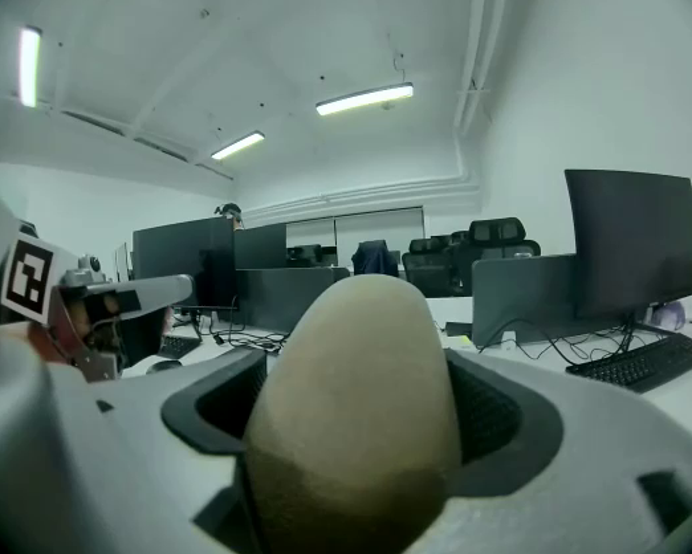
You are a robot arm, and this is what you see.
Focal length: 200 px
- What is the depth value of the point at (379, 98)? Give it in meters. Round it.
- 1.75 m.
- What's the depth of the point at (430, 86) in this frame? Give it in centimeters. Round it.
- Depth: 190 cm.
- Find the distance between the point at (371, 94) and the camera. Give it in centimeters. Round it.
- The camera is 170 cm from the point at (371, 94).
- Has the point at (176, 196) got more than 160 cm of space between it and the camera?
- Yes.
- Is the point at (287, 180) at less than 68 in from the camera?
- No.
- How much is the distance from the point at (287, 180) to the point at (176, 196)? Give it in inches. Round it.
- It comes to 96 in.
